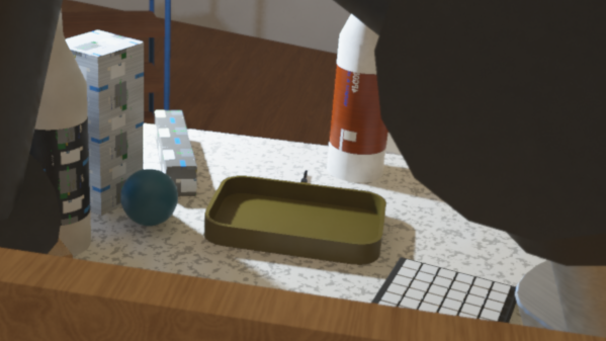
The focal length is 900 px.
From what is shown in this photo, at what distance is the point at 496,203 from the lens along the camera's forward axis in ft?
0.996

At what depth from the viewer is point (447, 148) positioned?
0.306m

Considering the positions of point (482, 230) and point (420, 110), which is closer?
point (420, 110)

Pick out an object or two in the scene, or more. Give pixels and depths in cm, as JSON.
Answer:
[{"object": "tray", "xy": [296, 217], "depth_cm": 107.9}, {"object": "box", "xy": [176, 151], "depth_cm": 113.6}, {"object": "ball", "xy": [149, 196], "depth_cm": 99.6}]

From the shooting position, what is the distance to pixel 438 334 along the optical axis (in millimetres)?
273

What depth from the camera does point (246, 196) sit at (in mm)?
1119

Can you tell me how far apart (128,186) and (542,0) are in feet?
2.562

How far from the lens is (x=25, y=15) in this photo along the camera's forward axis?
0.545 metres

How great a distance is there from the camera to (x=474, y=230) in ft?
3.581

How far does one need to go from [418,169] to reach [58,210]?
446 mm

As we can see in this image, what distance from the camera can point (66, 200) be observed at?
3.040 feet

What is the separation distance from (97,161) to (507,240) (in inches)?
19.27

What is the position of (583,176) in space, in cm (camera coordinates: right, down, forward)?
(8.7, 0.2, 28.6)

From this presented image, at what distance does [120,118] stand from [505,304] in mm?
473

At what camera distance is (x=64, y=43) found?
2.908 ft

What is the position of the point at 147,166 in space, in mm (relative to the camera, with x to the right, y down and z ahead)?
(-208, -6, 1187)
